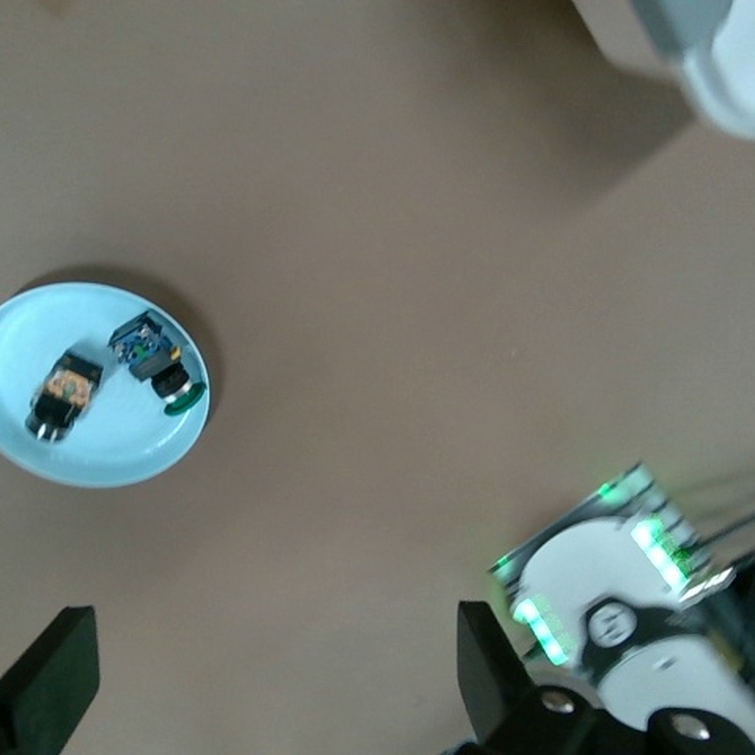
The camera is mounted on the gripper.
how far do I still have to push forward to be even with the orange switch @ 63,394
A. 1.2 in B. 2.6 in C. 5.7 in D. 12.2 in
D
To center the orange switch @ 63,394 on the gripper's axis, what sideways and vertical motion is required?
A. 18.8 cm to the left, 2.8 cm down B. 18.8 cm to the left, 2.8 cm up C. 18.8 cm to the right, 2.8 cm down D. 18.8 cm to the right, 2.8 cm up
B
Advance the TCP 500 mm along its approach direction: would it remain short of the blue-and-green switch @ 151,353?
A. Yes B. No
B
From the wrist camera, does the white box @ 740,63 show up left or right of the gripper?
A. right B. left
A
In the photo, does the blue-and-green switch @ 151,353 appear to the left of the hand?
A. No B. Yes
B
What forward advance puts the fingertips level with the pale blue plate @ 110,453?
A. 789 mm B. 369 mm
B
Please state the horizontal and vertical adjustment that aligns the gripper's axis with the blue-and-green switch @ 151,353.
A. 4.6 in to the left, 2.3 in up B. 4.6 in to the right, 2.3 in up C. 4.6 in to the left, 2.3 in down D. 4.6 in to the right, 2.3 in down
A
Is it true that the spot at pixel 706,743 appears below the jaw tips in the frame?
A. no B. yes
B
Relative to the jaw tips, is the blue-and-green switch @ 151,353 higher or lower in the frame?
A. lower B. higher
B
